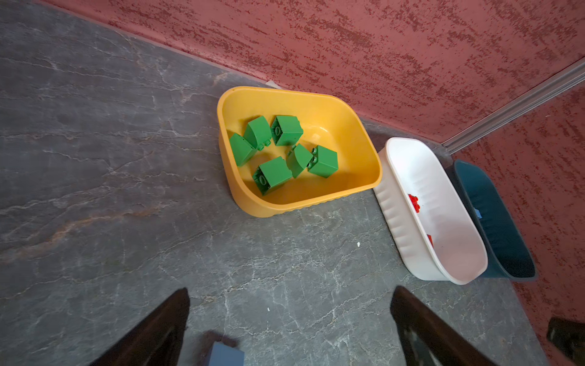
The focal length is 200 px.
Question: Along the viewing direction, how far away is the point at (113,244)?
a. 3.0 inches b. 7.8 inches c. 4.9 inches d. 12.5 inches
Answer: b. 7.8 inches

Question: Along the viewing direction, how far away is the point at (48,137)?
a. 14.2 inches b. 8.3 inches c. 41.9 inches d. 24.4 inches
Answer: b. 8.3 inches

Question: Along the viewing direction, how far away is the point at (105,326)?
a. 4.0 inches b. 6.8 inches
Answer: b. 6.8 inches

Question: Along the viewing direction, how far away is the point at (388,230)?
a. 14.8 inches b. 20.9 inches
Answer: a. 14.8 inches

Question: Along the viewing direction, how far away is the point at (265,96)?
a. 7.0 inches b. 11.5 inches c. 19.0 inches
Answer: b. 11.5 inches

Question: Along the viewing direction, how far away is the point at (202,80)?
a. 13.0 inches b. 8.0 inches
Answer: a. 13.0 inches

